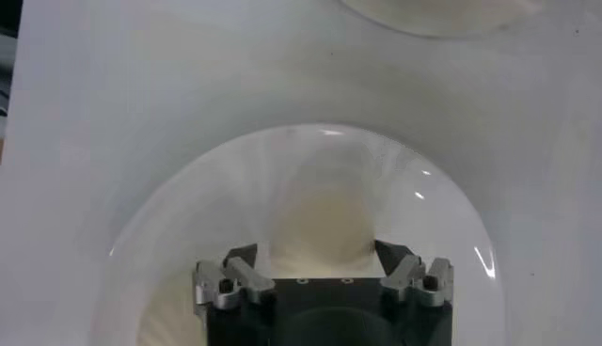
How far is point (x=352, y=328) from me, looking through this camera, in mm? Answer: I'd estimate 125 millimetres.
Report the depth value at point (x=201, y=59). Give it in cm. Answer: About 23.0 centimetres.
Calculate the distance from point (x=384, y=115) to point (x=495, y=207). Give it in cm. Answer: Looks like 13.1 centimetres.
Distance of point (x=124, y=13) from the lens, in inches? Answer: Estimated at 8.7 inches.
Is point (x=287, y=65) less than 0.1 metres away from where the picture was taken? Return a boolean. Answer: False
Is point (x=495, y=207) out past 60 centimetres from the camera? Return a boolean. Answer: False
